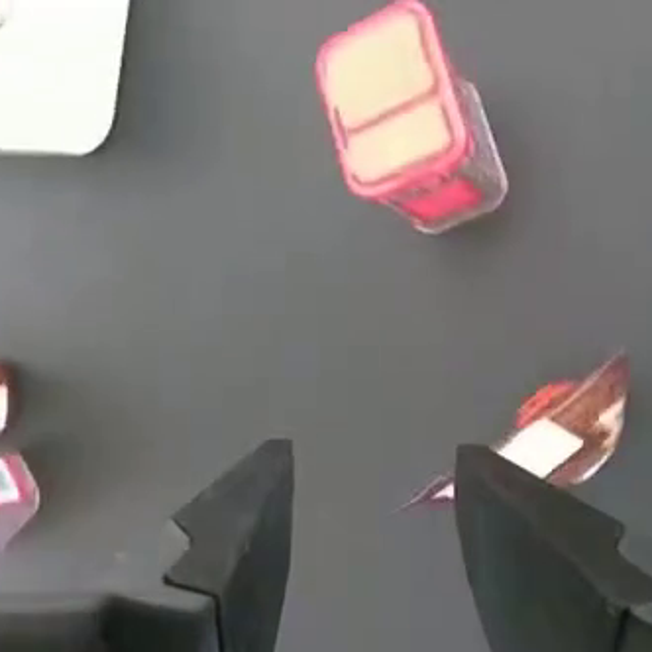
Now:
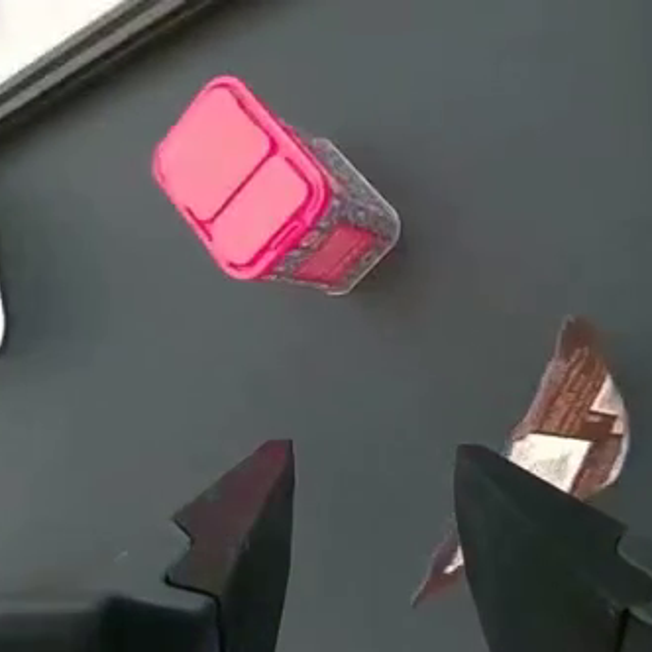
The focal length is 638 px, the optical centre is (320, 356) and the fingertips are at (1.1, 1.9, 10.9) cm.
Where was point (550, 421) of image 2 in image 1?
[565, 415]
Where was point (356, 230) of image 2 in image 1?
[469, 187]
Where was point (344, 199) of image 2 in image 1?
[472, 158]
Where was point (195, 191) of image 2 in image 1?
[349, 97]
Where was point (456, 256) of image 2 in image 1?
[542, 241]
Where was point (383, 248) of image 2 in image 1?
[483, 207]
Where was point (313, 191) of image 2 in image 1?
[453, 145]
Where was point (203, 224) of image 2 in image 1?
[344, 131]
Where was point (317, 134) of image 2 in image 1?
[468, 79]
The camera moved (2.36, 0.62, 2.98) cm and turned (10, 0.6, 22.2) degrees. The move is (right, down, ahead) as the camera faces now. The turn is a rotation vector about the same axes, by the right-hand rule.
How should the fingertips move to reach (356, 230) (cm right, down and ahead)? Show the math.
Same point in image 1: (469, 187)
Lens distortion: small
With the camera's turn undone = (469, 187) rotated by (-10, -0.6, -22.2) degrees = (406, 259)
Shift in x = 406 - 356 = 50 px
Pixels from centre = 406 - 320 = 86 px
Depth = (focal length * move right - pixels from centre * move ahead) / shift = (638 * 2.36 - 86 * 2.98) / 50 = (1505.68 - 256.28) / 50 = 1249.4 / 50 = 25.0 cm
Right of the camera = (x - centre x) * depth / focal length = (356 - 320) * 25.0 / 638 = 1.4 cm
Down from the camera = (y - centre y) * depth / focal length = (230 - 356) * 25.0 / 638 = -4.9 cm
Offset = (right, down, depth) - fingertips = (1.4, -4.9, 25.0) - (1.1, 1.9, 10.9) = (0.3, -6.8, 14.1) cm
Between the fingers? no
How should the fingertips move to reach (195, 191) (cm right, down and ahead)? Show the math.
Same point in image 1: (349, 97)
Lens distortion: small
With the camera's turn undone = (349, 97) rotated by (-10, -0.6, -22.2) degrees = (267, 226)
Shift in x = 267 - 195 = 72 px
Pixels from centre = 267 - 320 = -53 px
Depth = (focal length * move right - pixels from centre * move ahead) / shift = (638 * 2.36 - (-53) * 2.98) / 72 = (1505.68 - (-157.94)) / 72 = 1663.62 / 72 = 23.1 cm
Right of the camera = (x - centre x) * depth / focal length = (195 - 320) * 23.1 / 638 = -4.5 cm
Down from the camera = (y - centre y) * depth / focal length = (191 - 356) * 23.1 / 638 = -6.0 cm
Offset = (right, down, depth) - fingertips = (-4.5, -6.0, 23.1) - (1.1, 1.9, 10.9) = (-5.6, -7.9, 12.2) cm
Between the fingers? no
